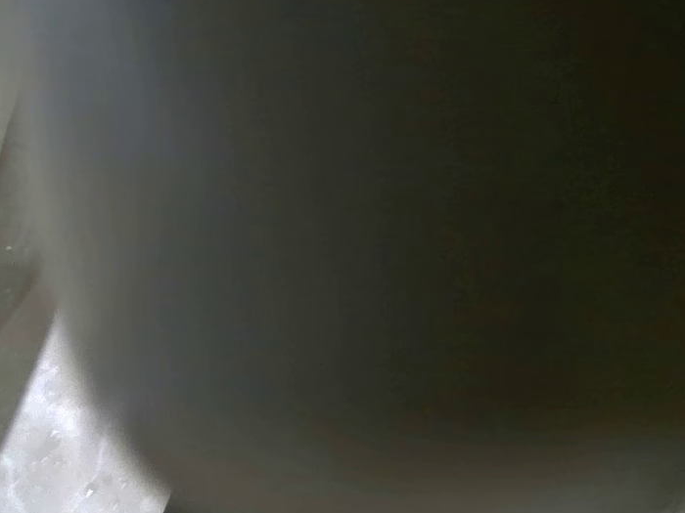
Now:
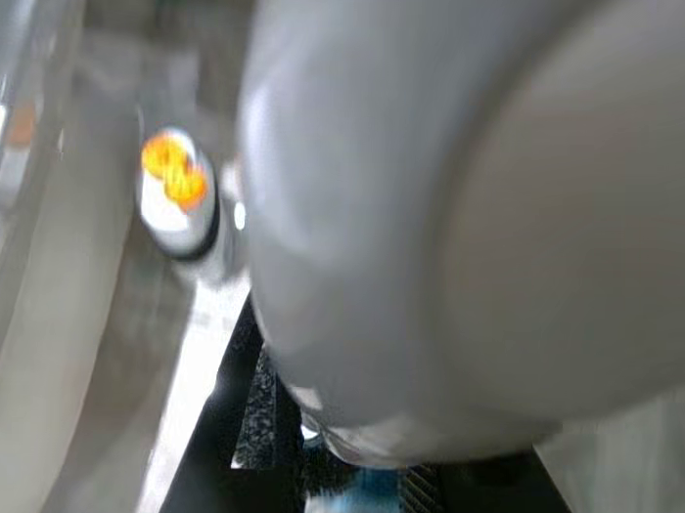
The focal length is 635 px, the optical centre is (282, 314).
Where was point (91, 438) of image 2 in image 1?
out of view
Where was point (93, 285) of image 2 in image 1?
out of view
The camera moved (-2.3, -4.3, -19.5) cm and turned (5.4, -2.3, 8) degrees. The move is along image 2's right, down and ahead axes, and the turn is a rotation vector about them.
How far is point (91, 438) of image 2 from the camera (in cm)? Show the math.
Match in image 1: out of view, so can't triangulate
Depth ≈ 65.5 cm
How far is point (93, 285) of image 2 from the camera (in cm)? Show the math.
Match in image 1: out of view, so can't triangulate
Depth ≈ 62.9 cm
